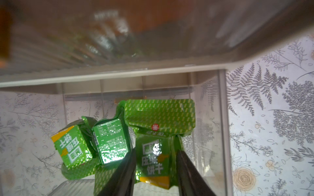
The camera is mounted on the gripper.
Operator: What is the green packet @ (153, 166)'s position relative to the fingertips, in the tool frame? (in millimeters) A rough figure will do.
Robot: left: 2 mm, down: 1 mm, back: 6 mm
